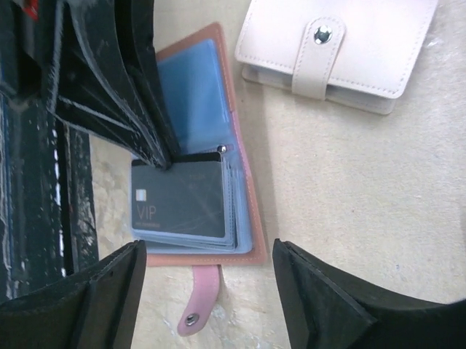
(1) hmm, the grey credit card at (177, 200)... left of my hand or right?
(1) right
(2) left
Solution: 2
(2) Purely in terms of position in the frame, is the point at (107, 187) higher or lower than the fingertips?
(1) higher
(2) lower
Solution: 1
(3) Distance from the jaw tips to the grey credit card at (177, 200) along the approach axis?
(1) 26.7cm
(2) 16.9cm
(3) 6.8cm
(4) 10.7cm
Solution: 3
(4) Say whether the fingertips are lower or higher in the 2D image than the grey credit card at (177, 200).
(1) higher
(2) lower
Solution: 2
